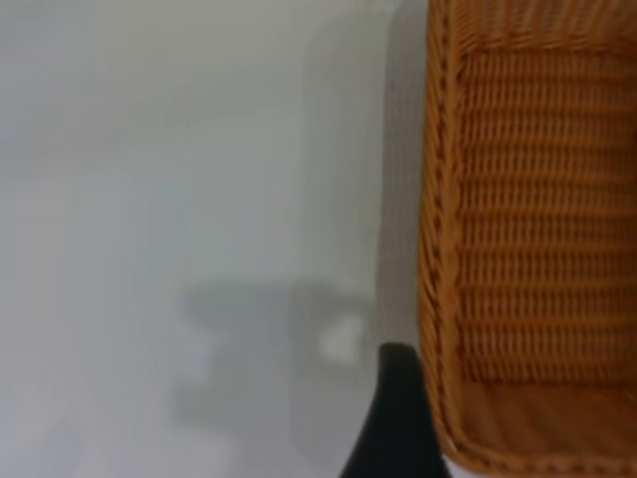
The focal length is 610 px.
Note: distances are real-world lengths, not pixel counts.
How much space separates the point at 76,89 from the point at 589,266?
0.36 meters

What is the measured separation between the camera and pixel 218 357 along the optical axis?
393 millimetres

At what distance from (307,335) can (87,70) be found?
0.23 m

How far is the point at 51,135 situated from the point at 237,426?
0.23 meters

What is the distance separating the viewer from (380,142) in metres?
0.42

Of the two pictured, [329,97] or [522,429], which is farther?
[329,97]

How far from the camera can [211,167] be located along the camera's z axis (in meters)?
0.41

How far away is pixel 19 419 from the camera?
380mm

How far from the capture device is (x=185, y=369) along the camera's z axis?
1.280 ft

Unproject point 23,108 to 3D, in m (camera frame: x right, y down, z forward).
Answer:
(-0.201, -0.092, 0.410)

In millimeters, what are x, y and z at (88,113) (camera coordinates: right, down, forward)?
(-159, -89, 412)

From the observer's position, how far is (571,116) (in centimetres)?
40.6

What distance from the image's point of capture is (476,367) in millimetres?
378

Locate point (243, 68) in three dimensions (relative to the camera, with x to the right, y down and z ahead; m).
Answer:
(-0.057, -0.123, 0.423)

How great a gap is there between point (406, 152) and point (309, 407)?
0.600 feet

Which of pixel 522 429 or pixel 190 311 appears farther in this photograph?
pixel 190 311

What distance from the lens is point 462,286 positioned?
38.6 centimetres

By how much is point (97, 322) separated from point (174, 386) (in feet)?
0.21

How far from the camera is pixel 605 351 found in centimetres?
38.1
